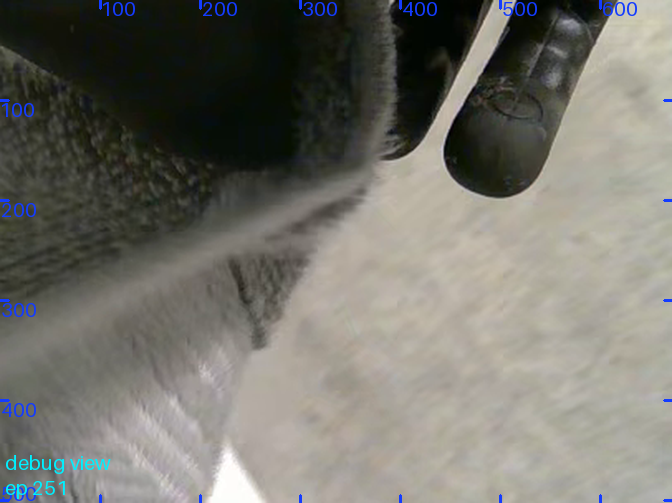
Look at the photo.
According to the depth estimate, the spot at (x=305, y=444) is 0.740 metres from the camera.
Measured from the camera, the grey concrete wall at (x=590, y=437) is 0.674 metres away.
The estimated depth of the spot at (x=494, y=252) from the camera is 0.668 metres.
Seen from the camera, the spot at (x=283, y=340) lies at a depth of 0.728 metres.
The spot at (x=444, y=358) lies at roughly 0.694 metres from the camera.
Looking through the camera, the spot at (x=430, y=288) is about 0.686 metres away.
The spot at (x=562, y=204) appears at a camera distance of 0.649 metres.
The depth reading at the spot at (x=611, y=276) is 0.649 metres.
